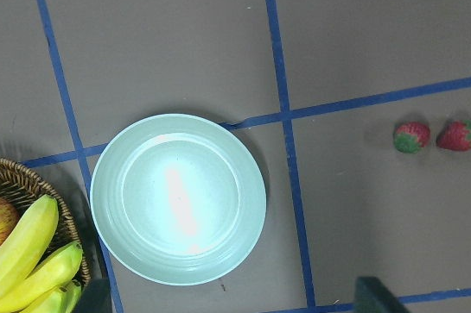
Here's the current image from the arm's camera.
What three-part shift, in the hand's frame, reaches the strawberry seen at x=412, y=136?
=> right 0.190 m; up 0.038 m; forward 0.257 m
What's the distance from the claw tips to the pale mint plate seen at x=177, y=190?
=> 0.306 m
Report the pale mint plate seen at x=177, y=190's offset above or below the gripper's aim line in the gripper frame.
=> down 0.028 m
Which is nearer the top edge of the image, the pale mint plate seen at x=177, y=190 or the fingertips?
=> the pale mint plate seen at x=177, y=190
